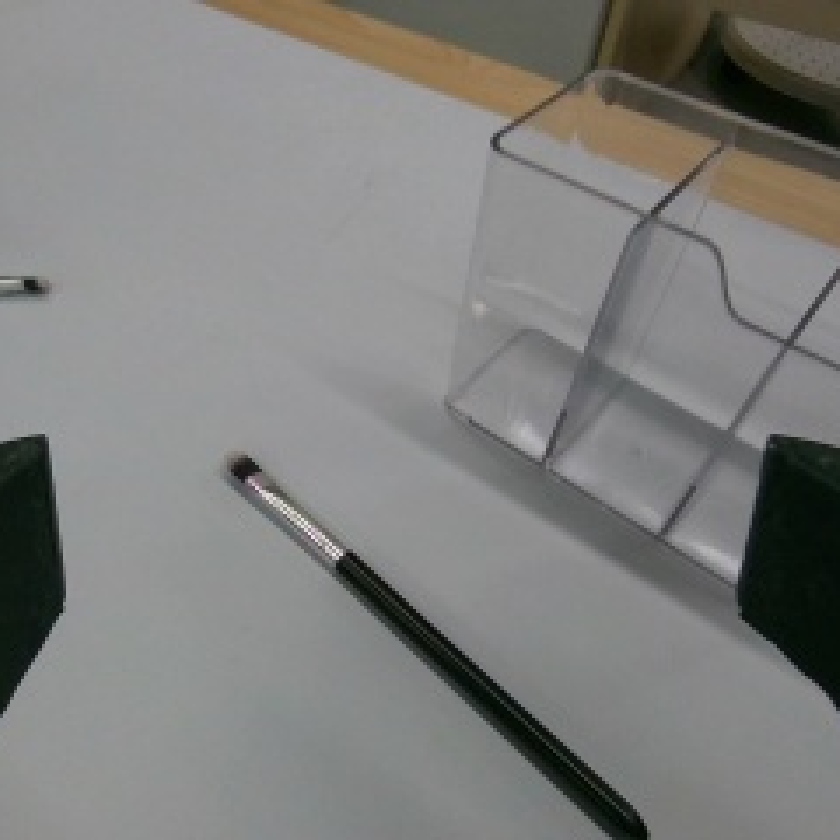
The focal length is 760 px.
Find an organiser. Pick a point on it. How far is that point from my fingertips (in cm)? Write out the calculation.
Where the fingertips would meet: pixel (391, 463), depth: about 11.2 cm
Organiser: pixel (789, 316), depth: about 22.0 cm
Ahead = object depth - fingertip depth = 22.0 - 11.2 = 10.8 cm
Right of the fingertips: about 12.4 cm
Down from the fingertips: about -3.6 cm
Distance = sqrt(ahead^2 + right^2 + down^2) = sqrt(10.8^2 + 12.4^2 + (-3.6)^2) = 16.8 cm
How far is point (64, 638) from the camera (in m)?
0.211
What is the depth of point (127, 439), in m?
0.257
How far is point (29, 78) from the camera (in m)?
0.423
